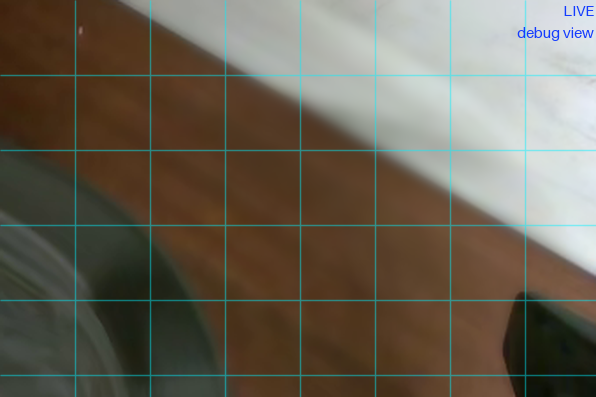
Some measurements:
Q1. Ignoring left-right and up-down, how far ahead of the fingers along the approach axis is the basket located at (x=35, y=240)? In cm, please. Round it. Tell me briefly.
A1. 3 cm in the pointing direction.

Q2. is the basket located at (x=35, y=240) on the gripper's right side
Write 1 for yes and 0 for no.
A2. 0

